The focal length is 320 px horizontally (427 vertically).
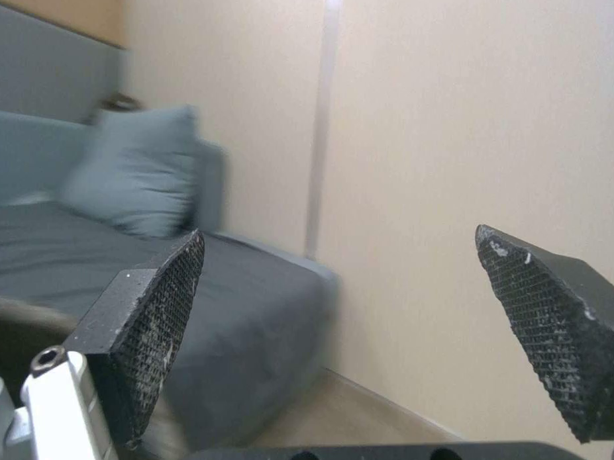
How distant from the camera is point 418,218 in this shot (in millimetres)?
923

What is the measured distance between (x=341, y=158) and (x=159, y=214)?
62.4 cm

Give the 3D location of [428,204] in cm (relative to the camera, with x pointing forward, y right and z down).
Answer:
(90.7, 34.1, -5.3)

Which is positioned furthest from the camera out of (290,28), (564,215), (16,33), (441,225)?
(16,33)

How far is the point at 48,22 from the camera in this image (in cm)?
140.0

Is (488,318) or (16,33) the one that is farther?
(16,33)

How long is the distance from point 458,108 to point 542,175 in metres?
0.23

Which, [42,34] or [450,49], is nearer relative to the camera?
[450,49]

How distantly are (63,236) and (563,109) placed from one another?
1338mm

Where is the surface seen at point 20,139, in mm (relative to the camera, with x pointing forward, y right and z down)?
(1287, -1133, -268)

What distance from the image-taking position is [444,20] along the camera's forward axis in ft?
2.72

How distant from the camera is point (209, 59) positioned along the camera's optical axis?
1.31 m

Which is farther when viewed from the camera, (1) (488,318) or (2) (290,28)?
(2) (290,28)

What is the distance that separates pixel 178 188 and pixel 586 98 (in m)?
1.18

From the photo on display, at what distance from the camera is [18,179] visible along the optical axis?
4.198 ft

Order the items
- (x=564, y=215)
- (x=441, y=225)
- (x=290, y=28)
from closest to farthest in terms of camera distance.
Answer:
(x=564, y=215)
(x=441, y=225)
(x=290, y=28)

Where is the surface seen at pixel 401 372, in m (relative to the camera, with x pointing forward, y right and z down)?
(0.985, 0.288, 0.330)

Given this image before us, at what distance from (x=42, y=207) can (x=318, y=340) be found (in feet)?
3.60

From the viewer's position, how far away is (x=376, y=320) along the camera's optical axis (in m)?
1.01

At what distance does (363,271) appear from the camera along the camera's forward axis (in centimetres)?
102.6

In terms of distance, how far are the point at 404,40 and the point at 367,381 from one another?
78.9 centimetres

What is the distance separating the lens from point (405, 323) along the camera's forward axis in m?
0.97

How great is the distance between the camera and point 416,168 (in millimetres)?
917
